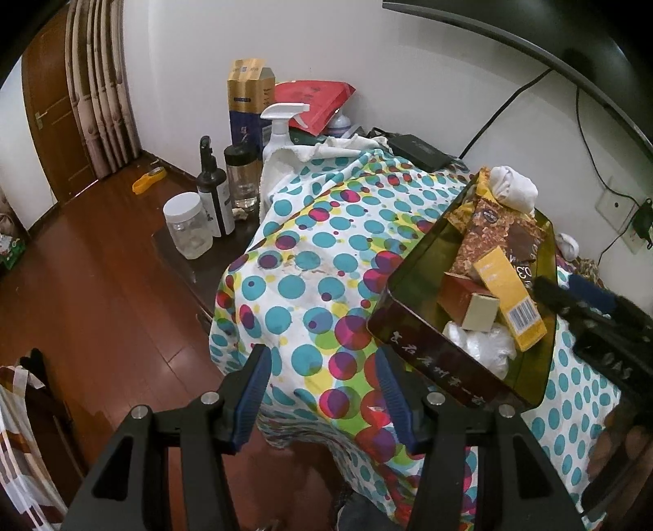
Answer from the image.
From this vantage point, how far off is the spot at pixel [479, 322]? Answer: 0.159 meters
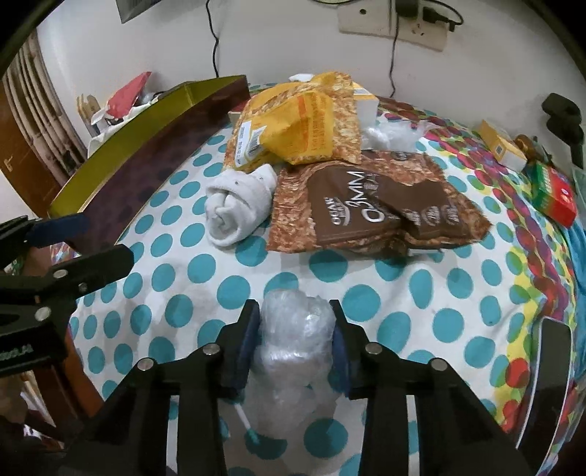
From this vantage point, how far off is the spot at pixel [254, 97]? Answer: 0.207 meters
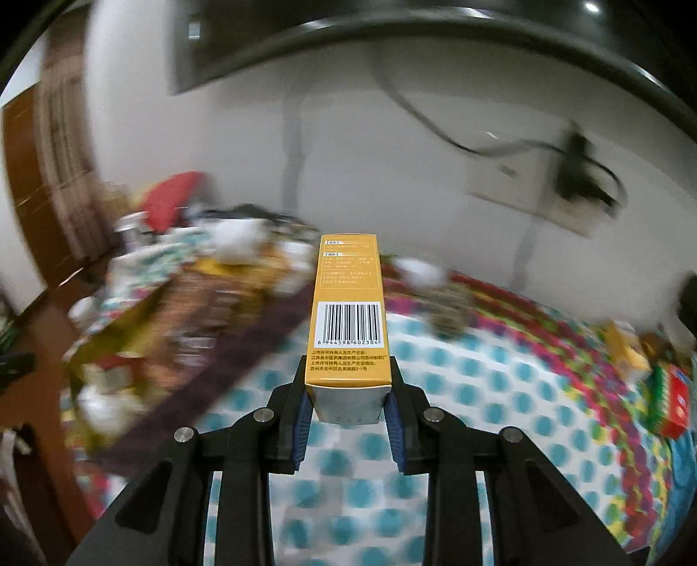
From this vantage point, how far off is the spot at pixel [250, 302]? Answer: 0.244 meters
